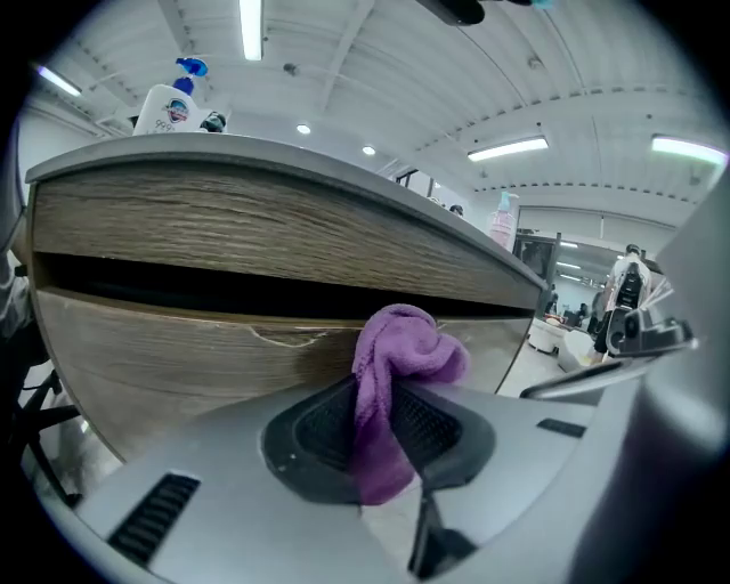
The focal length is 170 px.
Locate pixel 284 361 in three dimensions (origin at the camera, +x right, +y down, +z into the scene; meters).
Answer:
(-0.055, 0.044, 0.101)

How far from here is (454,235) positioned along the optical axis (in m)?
0.12

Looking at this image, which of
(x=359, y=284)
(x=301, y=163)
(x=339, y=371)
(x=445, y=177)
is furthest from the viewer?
(x=445, y=177)

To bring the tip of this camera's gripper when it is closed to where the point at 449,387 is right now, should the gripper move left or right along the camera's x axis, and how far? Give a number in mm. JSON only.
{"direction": "right", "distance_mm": 34}

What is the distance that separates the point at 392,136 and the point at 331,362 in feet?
11.50

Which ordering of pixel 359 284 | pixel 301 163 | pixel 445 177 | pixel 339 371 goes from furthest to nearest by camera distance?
pixel 445 177, pixel 339 371, pixel 359 284, pixel 301 163

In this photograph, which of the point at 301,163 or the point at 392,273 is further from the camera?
the point at 392,273

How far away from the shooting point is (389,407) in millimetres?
90

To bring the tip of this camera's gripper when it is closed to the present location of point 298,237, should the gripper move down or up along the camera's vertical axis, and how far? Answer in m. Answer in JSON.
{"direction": "up", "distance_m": 0.081}

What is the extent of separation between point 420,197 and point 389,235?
0.03 metres

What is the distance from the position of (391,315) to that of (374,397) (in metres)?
0.05

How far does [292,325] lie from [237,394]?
68 millimetres

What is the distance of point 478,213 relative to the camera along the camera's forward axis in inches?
134.75

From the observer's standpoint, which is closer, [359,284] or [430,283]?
[359,284]

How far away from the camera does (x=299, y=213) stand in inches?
3.04

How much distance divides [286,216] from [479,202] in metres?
4.69

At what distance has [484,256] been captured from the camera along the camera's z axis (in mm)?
151

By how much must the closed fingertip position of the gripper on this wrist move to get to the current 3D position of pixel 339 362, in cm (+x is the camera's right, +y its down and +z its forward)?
(-3.0, -0.4, 0.8)

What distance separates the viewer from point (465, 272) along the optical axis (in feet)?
0.47

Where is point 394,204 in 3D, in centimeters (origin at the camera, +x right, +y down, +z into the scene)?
(1.5, -5.2, 9.5)

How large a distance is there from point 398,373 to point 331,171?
116 mm

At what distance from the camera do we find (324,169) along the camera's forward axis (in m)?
0.07

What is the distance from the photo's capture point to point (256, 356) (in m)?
0.09

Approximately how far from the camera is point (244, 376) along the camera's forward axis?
0.09 metres

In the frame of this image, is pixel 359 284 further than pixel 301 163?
Yes

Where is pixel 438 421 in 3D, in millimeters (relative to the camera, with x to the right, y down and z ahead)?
(28, 52, 58)

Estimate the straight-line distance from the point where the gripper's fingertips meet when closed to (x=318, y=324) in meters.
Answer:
0.05
